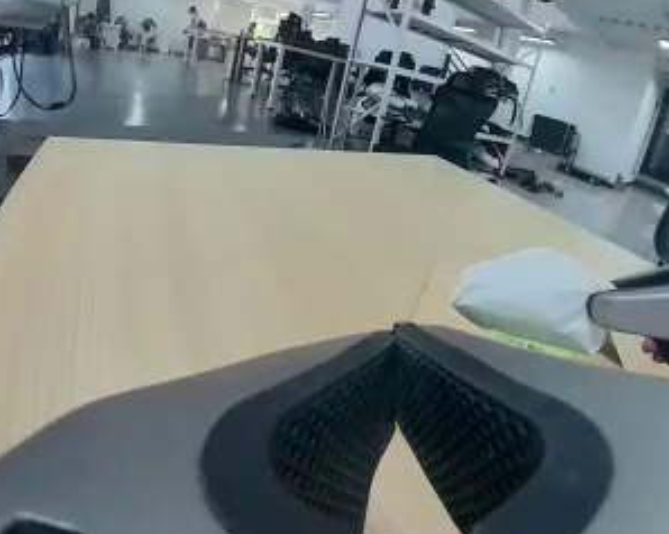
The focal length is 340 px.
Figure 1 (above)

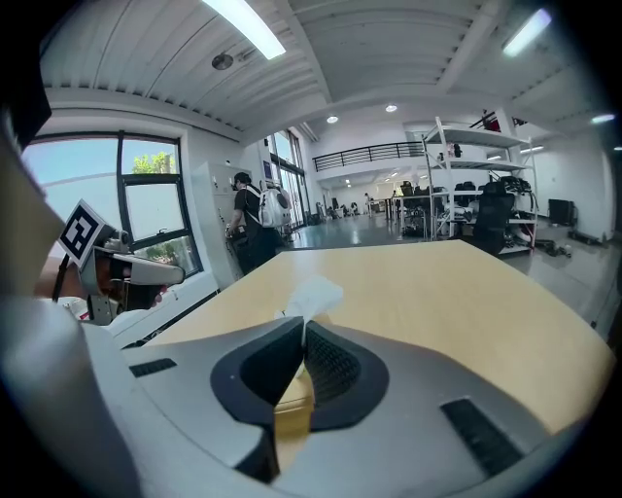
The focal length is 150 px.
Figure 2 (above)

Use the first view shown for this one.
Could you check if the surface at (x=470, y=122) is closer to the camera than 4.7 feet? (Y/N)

N.

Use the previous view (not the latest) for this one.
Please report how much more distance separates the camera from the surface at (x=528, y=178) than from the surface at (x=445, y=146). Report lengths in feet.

5.5

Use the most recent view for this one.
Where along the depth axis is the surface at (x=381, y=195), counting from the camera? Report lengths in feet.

15.0

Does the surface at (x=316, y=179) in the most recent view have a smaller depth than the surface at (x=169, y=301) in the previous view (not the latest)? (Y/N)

N.

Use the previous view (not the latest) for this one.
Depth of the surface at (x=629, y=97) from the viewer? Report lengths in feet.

11.9

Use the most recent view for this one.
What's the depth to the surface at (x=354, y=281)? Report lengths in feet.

1.4

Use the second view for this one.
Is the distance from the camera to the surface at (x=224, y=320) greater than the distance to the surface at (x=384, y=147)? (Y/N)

N.

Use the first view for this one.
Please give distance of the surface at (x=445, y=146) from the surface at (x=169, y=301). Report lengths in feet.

6.6

